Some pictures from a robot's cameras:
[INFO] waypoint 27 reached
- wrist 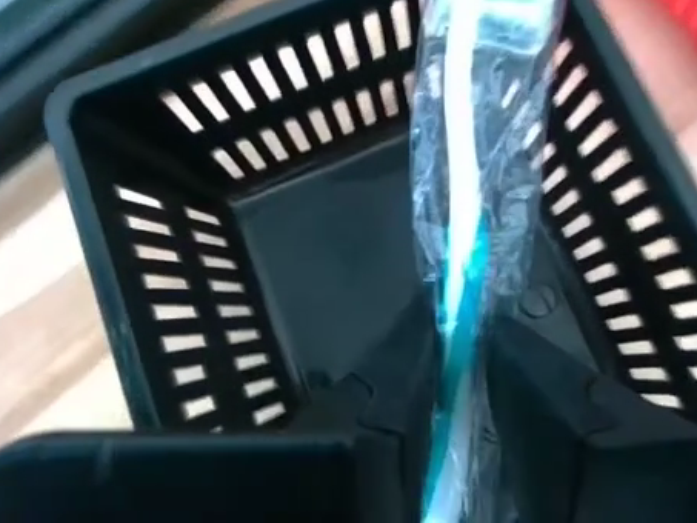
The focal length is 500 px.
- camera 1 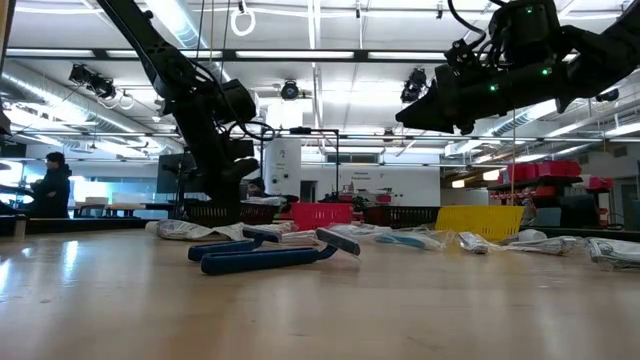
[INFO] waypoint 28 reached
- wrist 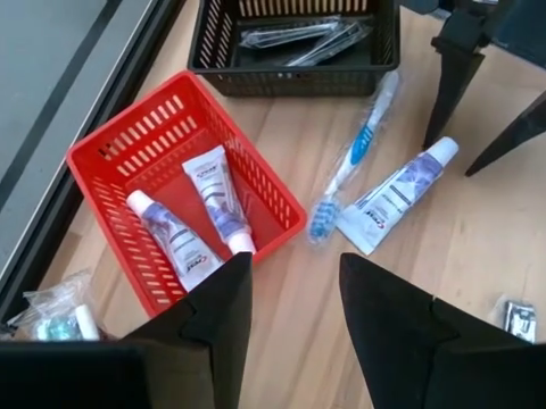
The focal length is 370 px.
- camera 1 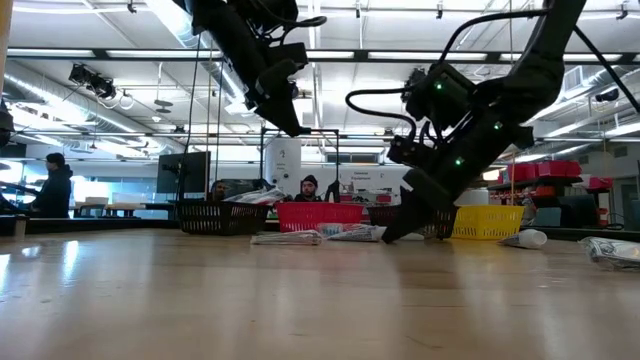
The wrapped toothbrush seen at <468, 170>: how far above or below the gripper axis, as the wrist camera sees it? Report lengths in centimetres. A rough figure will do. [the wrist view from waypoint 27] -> Up: 4cm
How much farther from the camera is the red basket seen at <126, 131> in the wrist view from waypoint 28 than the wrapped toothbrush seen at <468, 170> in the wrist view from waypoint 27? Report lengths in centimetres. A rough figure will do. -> 19cm
